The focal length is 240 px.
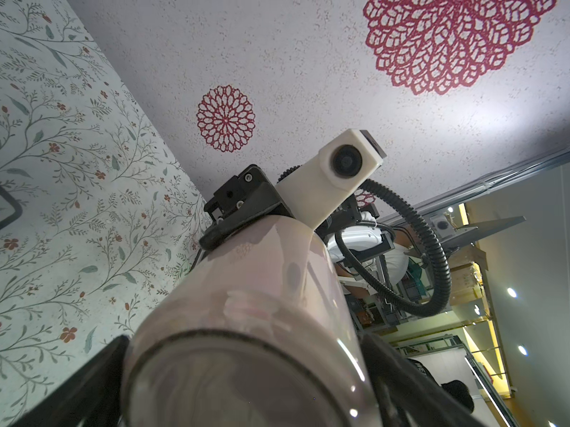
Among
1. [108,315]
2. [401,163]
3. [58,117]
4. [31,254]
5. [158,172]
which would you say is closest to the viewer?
[31,254]

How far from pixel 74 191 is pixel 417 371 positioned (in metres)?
0.458

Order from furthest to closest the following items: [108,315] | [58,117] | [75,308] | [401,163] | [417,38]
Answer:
[401,163] > [417,38] > [58,117] > [108,315] > [75,308]

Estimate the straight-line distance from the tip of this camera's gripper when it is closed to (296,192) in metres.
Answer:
0.128

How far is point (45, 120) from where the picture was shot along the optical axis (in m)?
0.330

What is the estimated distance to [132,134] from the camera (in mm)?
510

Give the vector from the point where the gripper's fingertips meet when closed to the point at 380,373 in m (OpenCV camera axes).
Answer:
(0.048, 0.002, -0.004)

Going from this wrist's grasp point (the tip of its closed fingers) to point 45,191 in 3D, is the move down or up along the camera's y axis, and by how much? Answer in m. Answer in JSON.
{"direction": "up", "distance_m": 0.079}

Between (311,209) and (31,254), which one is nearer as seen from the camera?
(311,209)

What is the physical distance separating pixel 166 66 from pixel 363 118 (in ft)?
1.786

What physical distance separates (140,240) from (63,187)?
5.79 inches

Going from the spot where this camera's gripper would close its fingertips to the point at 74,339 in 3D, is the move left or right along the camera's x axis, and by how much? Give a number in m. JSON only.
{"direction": "left", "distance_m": 0.250}

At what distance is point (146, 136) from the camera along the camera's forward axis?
0.553m

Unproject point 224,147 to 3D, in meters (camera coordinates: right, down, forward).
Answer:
(-0.188, -0.187, 0.698)

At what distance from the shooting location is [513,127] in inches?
28.26

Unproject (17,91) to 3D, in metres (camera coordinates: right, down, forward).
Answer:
(-0.408, -0.176, 0.304)

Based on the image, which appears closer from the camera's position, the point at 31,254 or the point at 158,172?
the point at 31,254

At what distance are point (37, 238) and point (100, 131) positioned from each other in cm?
25.1

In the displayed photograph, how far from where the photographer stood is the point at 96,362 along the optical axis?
0.069 meters

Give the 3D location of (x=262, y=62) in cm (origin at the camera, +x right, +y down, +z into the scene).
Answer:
(-6.2, -36.1, 60.5)

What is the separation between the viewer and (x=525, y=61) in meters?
0.645

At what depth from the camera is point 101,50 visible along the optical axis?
57.0 cm

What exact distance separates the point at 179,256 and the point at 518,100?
0.894 m

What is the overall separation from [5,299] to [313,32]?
71.4 cm

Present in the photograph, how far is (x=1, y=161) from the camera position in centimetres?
25.6

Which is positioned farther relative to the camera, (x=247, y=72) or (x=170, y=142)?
(x=170, y=142)

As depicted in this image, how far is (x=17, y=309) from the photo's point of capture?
0.224 meters
